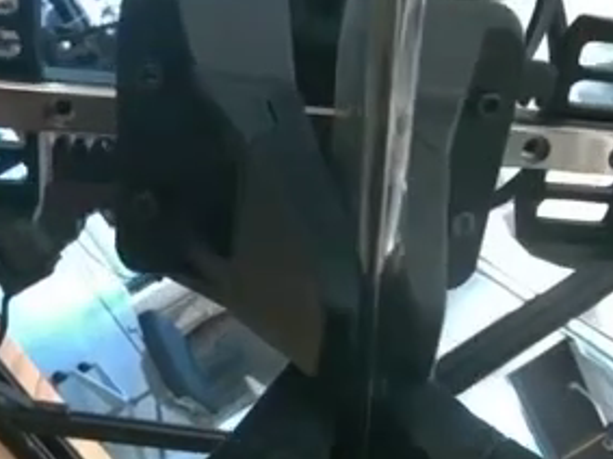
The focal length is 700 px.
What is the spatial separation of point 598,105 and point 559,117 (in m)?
0.010

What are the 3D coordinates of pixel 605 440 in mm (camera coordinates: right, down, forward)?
(2005, 1420, 4695)

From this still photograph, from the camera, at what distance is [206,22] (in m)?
0.131

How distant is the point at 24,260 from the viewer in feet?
1.976

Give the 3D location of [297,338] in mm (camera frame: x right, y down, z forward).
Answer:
(-1, 16, 99)

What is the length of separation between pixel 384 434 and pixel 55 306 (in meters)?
3.636

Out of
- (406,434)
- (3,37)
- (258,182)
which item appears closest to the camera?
(406,434)

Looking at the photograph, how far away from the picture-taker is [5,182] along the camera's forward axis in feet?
0.530

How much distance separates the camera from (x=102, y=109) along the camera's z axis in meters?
0.146

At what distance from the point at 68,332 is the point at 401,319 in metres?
3.581

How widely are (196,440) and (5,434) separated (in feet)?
0.589

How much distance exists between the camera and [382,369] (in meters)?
0.092

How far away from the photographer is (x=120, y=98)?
13.4 centimetres

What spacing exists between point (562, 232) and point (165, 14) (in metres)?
0.109

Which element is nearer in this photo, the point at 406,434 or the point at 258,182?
the point at 406,434

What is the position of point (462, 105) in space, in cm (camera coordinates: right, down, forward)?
(3.3, -2.6, 14.9)

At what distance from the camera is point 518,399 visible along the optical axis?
471.0 cm

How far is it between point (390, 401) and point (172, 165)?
2.80 inches

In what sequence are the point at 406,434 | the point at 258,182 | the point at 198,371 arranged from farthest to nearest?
the point at 198,371 > the point at 258,182 > the point at 406,434

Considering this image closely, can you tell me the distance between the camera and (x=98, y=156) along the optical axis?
0.153 meters

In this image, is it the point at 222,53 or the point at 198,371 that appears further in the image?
the point at 198,371

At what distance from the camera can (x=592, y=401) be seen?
15.541 feet

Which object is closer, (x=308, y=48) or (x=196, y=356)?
(x=308, y=48)
